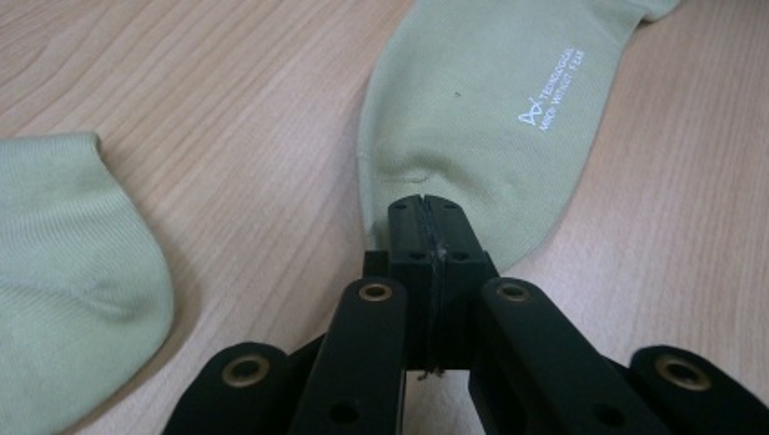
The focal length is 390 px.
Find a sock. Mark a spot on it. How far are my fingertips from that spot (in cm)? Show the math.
Where the fingertips would meet: pixel (420, 240), depth ≈ 11.2 cm
Sock: pixel (86, 296), depth ≈ 9.6 cm
Forward = object depth - fingertip depth = 9.6 - 11.2 = -1.6 cm
Right of the fingertips ≈ -8.4 cm
Down from the fingertips ≈ 1.3 cm
Total distance = sqrt(forward^2 + right^2 + down^2) = sqrt((-1.6)^2 + (-8.4)^2 + 1.3^2) = 8.6 cm
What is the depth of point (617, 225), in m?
0.12
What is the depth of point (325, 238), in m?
0.11
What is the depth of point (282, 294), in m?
0.11
